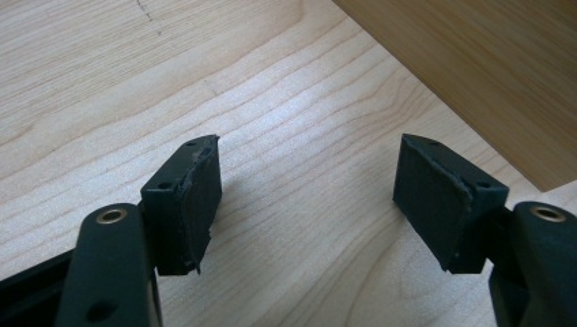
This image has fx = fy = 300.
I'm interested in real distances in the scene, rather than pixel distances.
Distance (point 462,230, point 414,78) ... 3 inches.
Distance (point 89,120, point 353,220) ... 4 inches.
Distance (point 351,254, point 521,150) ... 3 inches.
